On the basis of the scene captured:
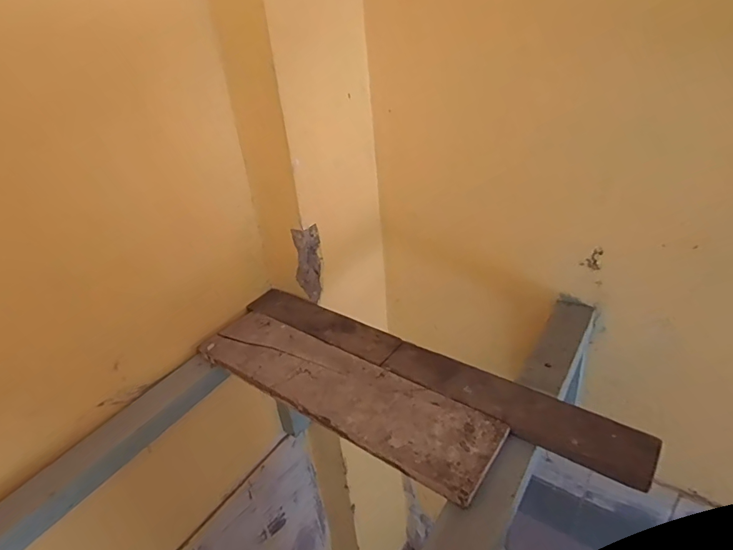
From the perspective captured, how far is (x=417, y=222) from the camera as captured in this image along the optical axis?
0.90 m

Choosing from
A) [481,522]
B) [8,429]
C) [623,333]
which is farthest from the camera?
[623,333]

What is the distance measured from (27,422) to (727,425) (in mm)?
1049

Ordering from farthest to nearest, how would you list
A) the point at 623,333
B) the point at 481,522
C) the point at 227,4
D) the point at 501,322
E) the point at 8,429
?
the point at 501,322 > the point at 623,333 > the point at 227,4 > the point at 8,429 > the point at 481,522

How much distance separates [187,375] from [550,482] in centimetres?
82.9

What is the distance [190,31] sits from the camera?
2.130 ft

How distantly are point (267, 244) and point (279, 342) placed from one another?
201 mm

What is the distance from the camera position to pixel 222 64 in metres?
0.68

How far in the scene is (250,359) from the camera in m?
0.70

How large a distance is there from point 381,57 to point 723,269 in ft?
2.08

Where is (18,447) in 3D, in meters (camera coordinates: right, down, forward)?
(-0.446, 0.221, 0.564)

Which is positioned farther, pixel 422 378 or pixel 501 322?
pixel 501 322

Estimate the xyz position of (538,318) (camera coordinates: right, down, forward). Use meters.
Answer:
(0.318, 0.080, 0.835)

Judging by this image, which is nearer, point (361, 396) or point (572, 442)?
point (572, 442)

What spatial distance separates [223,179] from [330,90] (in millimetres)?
234

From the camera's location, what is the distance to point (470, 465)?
51.2cm

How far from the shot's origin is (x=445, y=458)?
20.65 inches

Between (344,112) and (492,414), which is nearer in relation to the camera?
(492,414)

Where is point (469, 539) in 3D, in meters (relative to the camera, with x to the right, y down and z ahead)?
(0.108, 0.276, 0.471)

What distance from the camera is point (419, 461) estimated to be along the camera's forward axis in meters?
0.52

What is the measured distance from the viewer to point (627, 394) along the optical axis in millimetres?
815

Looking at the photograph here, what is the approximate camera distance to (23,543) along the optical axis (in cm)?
52.3

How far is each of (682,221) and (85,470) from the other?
2.926 feet
